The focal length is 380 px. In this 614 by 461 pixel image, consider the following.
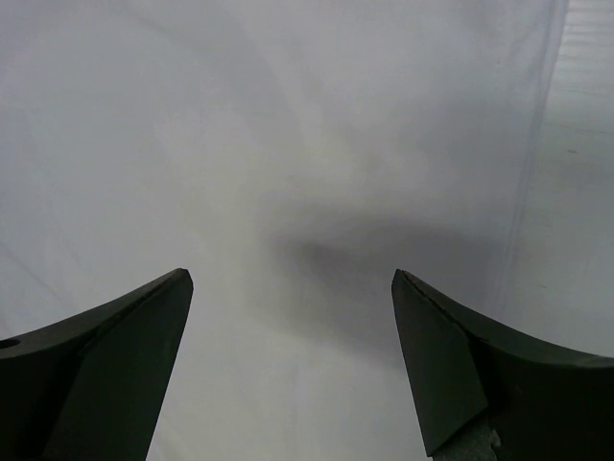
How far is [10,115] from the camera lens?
27.1cm

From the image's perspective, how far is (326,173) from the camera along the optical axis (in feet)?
0.656

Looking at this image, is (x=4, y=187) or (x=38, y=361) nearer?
(x=38, y=361)

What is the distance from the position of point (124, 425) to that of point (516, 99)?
0.184m

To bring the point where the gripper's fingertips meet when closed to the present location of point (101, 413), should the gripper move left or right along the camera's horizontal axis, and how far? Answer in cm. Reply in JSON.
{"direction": "left", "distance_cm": 4.1}

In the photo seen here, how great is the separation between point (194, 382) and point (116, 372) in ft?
0.753

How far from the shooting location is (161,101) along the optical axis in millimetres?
221

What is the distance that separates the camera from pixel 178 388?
0.310 m

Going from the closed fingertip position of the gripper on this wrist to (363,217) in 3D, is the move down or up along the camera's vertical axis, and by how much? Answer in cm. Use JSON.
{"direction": "up", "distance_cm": 2.7}

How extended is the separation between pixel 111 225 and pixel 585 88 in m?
0.287

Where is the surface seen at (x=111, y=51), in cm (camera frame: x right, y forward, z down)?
(-11.7, 22.2, -11.0)

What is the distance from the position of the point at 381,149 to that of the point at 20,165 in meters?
0.276

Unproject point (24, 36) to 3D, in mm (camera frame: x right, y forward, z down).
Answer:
(-183, 241, -130)

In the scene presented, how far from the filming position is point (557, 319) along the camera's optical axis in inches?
7.20

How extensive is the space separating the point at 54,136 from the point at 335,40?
0.694 ft

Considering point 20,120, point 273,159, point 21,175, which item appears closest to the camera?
point 273,159

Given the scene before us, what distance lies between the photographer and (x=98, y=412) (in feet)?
0.275

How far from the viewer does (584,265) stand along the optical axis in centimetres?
17.0

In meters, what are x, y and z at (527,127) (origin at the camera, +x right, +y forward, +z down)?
(0.095, 0.160, -0.047)

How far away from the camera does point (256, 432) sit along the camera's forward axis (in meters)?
0.295

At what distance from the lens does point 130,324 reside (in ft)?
0.323

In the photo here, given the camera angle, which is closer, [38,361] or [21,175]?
[38,361]

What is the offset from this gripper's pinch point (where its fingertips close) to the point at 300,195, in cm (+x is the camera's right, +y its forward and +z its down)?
(0.3, 6.0, -3.9)

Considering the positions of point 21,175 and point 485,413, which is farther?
point 21,175

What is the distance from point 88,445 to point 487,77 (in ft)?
0.611

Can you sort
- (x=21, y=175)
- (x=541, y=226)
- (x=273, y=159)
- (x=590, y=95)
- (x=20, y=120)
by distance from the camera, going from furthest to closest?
(x=21, y=175), (x=20, y=120), (x=273, y=159), (x=541, y=226), (x=590, y=95)

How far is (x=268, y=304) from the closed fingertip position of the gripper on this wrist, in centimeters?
10.2
